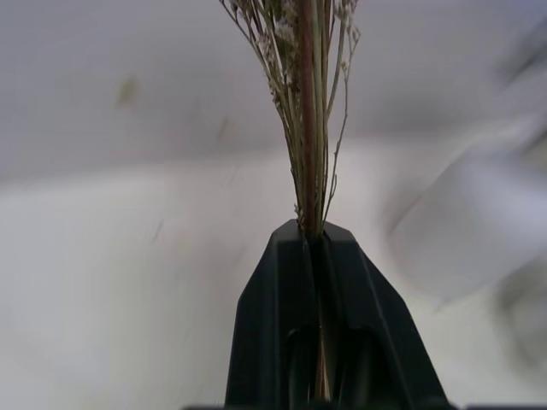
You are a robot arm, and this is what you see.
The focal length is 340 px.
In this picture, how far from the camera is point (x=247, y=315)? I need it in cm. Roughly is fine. 6 cm.
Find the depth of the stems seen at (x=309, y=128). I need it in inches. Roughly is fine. 3 in.
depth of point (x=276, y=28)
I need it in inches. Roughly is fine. 3 in.
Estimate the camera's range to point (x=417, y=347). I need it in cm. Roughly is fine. 6 cm.
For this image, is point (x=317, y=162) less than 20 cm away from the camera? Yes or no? Yes.
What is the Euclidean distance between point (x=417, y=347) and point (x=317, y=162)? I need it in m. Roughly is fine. 0.05 m.
